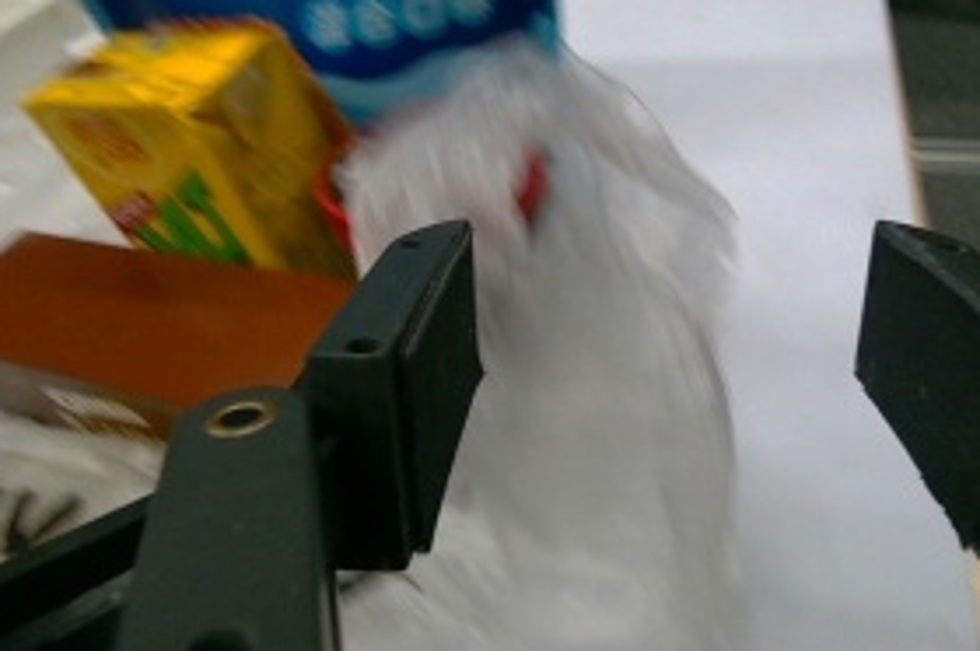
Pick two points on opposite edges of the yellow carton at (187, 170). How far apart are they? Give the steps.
Physical size ≈ 6.9 cm
Edge pixels: (187, 26), (187, 253)
Size in pixels = 253 - 26 = 227 px
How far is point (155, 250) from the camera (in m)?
0.24
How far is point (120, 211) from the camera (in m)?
0.24
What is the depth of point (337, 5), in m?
0.23
